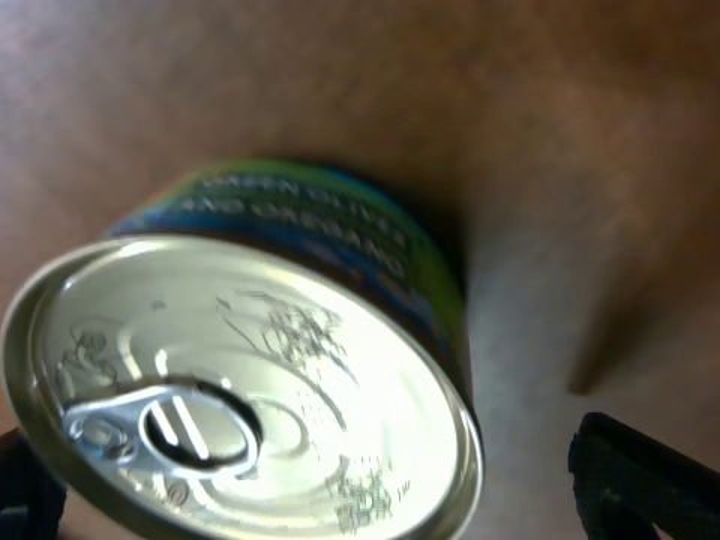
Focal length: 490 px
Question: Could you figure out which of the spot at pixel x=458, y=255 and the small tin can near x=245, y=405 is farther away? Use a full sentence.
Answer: In this photo, of the spot at pixel x=458, y=255 and the small tin can near x=245, y=405, the more distant one is the spot at pixel x=458, y=255.

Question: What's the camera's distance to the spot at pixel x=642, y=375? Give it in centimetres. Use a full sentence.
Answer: The spot at pixel x=642, y=375 appears at a camera distance of 9.9 centimeters.

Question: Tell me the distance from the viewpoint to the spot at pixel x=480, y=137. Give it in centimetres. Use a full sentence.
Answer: The photo places the spot at pixel x=480, y=137 at a depth of 8.0 centimeters.

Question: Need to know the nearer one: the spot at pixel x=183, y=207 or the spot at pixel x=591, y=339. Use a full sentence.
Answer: Comparing how far the spot at pixel x=183, y=207 and the spot at pixel x=591, y=339 are from the camera, the nearer is the spot at pixel x=183, y=207.

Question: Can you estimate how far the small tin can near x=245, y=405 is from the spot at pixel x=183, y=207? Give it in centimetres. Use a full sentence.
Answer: The distance of the spot at pixel x=183, y=207 from the small tin can near x=245, y=405 is about 3.0 centimeters.

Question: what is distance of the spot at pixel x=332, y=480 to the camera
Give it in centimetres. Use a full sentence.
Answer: The estimated depth of the spot at pixel x=332, y=480 from the camera is 7.7 centimeters.

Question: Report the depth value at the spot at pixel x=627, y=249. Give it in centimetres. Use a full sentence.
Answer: The camera sees the spot at pixel x=627, y=249 at a depth of 8.7 centimeters.

